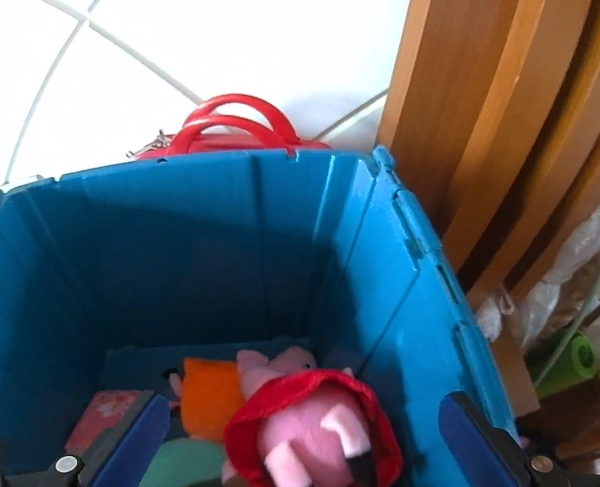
Where in the image can you see a red-handled bag? If something is missing from the image, reply missing. x=234, y=118
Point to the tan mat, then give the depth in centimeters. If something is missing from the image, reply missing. missing
how far away is pixel x=319, y=425 from pixel x=391, y=196 approximately 17.7 centimetres
